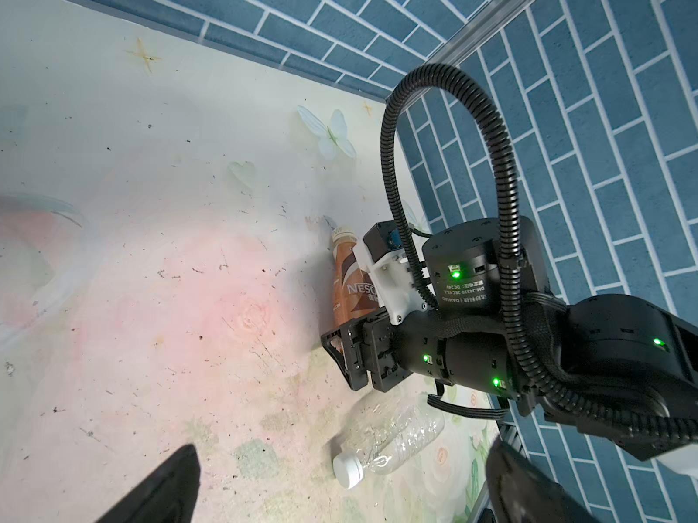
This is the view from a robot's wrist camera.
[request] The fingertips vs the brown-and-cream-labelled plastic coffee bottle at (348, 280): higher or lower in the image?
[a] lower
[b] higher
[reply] a
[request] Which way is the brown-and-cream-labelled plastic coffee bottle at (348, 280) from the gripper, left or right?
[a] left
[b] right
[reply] b
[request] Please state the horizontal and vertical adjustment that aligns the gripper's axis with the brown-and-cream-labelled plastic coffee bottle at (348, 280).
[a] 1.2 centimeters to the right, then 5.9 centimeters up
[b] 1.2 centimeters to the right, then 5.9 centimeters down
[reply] b
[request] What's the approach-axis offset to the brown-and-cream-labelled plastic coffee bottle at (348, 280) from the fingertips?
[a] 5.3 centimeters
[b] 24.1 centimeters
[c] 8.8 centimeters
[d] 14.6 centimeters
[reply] b
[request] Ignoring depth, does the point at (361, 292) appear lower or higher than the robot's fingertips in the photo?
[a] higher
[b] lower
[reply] a
